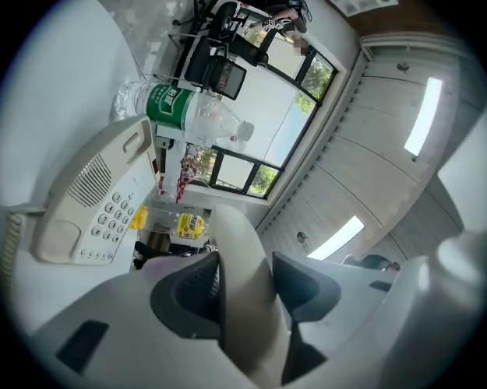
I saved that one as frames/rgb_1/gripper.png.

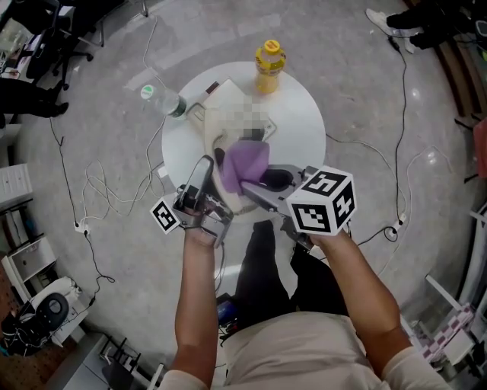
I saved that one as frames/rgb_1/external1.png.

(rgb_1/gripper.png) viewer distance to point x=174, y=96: 0.12 metres
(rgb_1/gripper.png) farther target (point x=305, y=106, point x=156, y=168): Point x=305, y=106
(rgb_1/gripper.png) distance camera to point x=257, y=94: 1.73 metres
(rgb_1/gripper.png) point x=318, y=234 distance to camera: 1.92 metres
